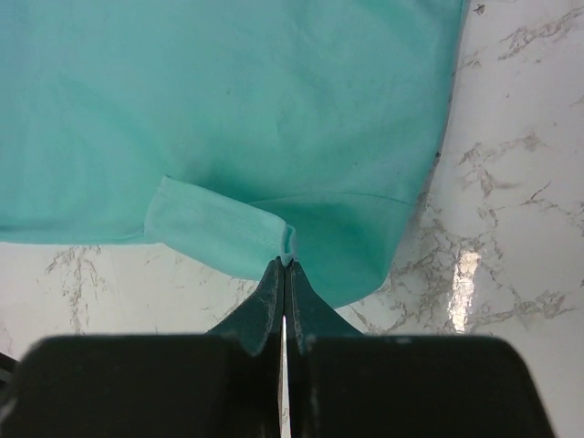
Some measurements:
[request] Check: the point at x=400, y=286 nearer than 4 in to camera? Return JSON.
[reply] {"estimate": false}
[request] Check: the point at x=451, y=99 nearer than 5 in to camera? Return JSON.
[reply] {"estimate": false}
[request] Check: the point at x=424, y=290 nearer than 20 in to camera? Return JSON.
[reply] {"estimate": true}
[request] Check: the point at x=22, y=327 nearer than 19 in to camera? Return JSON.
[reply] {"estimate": true}
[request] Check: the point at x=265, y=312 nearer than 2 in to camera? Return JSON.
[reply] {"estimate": false}
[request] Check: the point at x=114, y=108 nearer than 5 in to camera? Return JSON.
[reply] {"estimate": false}
